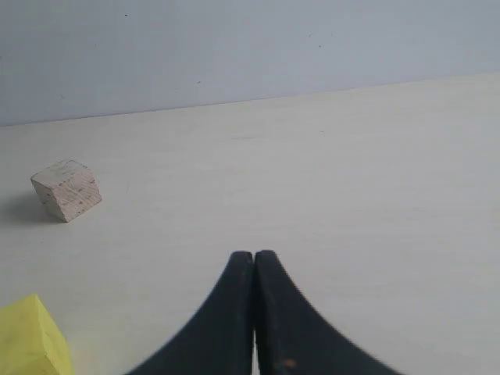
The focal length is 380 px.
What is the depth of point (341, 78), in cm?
67.9
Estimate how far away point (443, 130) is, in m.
0.535
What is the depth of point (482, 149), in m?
0.486
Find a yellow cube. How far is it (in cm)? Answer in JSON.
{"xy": [32, 339], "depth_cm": 24.5}
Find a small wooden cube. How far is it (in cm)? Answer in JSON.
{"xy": [68, 190], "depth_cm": 43.8}
